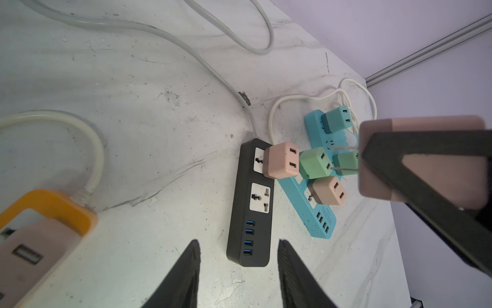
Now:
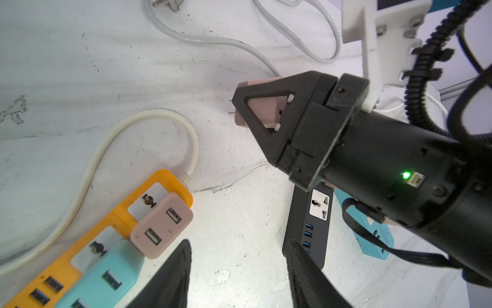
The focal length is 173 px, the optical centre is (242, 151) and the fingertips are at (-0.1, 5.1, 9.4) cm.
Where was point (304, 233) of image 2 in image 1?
[246, 231]
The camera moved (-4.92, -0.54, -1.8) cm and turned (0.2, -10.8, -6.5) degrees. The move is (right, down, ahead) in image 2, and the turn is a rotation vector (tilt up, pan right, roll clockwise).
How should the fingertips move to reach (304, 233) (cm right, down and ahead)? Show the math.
Match in image 1: (246, 231)
Lens distortion: small
Corrected for the turn = (246, 231) rotated by (-0.2, 10.8, 6.5) degrees = (270, 235)
Parallax in x = 270 − 304 = -34 px
Pixels from centre = 270 − 242 = 28 px
Depth = (focal length × move right − pixels from centre × move ahead) / parallax = (173 × (-4.92) − 28 × (-1.8)) / (-34) = (-851.16 − (-50.4)) / (-34) = -800.76 / (-34) = 23.6 cm
Right of the camera ≈ 8.6 cm
Down from the camera ≈ 10.4 cm
Offset = (right, down, depth) − fingertips = (8.6, 10.4, 23.6) − (-0.1, 5.1, 9.4) = (8.7, 5.3, 14.2) cm
Would the fingertips close on that exact spot? no
